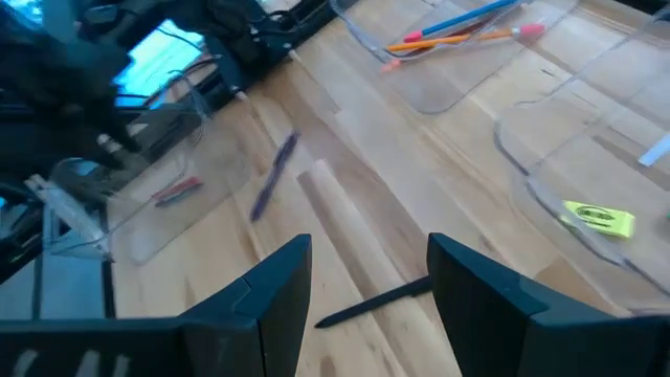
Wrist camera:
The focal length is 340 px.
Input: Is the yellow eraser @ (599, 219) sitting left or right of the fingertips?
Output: right
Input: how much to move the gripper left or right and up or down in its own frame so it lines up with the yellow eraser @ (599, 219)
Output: 0.210 m right and 0.070 m down
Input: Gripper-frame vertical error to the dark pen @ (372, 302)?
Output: 0.166 m down
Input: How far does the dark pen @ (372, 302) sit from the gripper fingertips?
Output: about 0.243 m
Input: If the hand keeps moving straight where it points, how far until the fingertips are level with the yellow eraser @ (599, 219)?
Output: about 0.165 m
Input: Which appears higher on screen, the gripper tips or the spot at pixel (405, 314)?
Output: the gripper tips
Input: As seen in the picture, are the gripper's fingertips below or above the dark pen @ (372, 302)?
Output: above
